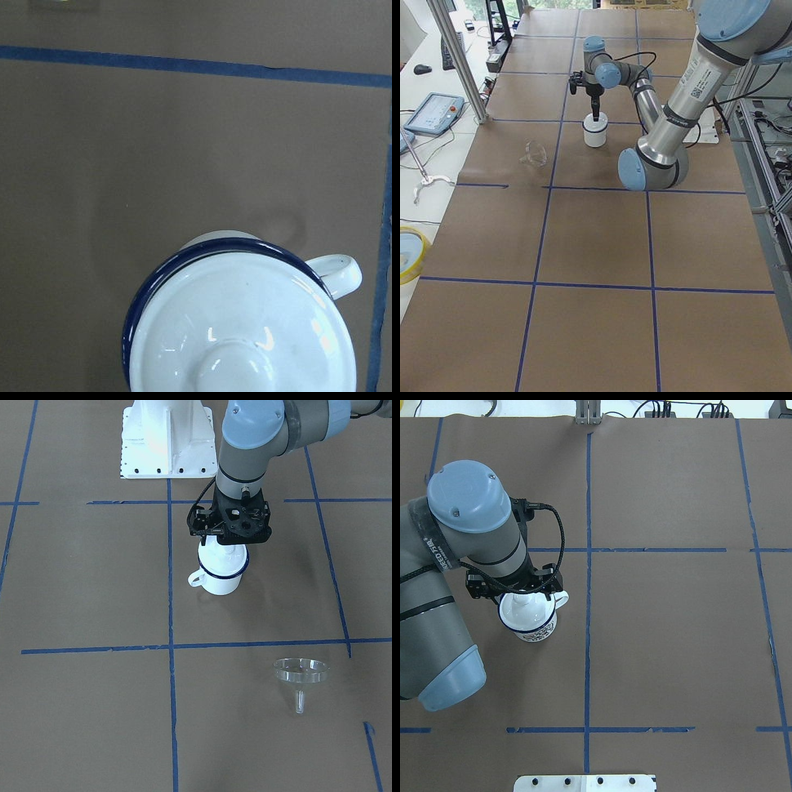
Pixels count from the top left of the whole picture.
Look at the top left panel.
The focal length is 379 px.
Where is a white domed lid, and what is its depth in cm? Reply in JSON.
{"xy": [240, 327], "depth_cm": 15.9}
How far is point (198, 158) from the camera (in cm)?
28.9
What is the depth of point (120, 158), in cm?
28.8
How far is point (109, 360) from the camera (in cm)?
29.2
